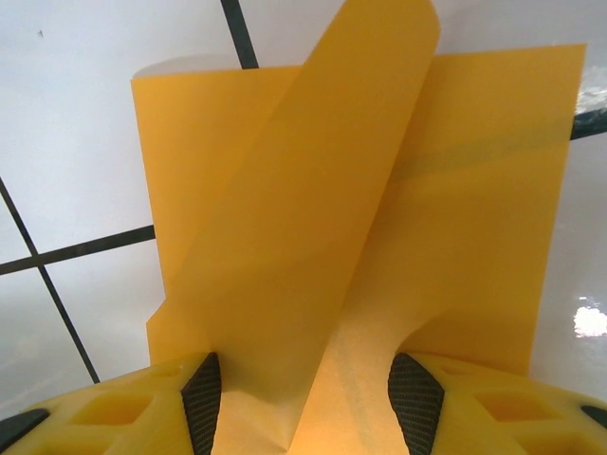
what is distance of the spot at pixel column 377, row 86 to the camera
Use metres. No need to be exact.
0.07 metres
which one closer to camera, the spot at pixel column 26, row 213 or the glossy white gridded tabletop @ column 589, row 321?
the glossy white gridded tabletop @ column 589, row 321
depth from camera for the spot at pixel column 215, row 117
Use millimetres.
86 millimetres
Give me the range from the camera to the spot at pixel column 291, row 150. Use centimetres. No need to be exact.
8 centimetres
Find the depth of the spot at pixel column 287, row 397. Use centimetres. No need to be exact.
10 centimetres
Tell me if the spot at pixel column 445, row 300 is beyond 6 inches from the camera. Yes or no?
no
